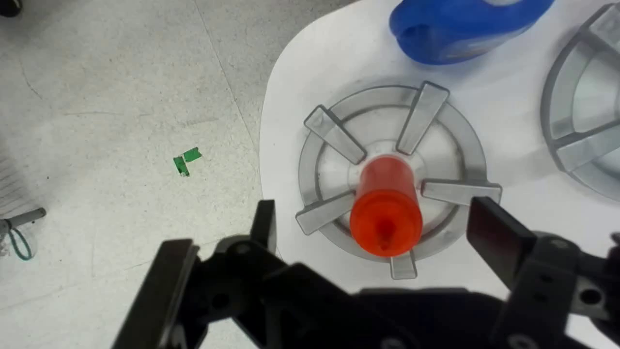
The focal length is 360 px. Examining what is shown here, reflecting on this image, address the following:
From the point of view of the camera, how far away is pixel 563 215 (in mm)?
244

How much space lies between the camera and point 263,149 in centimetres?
28.7

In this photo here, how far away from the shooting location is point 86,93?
83.8 centimetres

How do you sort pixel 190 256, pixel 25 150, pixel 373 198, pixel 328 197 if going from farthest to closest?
pixel 25 150
pixel 328 197
pixel 373 198
pixel 190 256

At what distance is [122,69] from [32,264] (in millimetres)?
623

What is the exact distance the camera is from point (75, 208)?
91.3 cm

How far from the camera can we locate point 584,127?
0.225 meters

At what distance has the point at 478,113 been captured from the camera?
243mm

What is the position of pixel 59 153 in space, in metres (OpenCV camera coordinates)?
(-0.622, -0.053, 0.888)

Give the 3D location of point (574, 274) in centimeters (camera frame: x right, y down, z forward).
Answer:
(7.1, 2.6, 9.5)

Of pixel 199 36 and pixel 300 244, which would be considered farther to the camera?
pixel 199 36

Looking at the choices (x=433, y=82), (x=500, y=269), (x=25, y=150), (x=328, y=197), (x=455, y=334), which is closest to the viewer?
(x=455, y=334)

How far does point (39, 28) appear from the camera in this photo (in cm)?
82.9

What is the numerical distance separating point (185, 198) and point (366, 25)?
69.9 cm

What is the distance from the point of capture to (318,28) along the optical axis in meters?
0.260

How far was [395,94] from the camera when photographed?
24.2cm

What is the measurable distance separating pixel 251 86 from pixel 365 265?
0.558 metres

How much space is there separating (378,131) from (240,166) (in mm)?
581

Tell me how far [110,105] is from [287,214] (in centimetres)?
72.8

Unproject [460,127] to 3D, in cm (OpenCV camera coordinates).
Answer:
(10.2, -3.2, 23.8)

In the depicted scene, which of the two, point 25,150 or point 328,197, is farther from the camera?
point 25,150

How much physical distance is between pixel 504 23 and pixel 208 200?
76.6 centimetres

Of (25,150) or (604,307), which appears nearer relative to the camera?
(604,307)
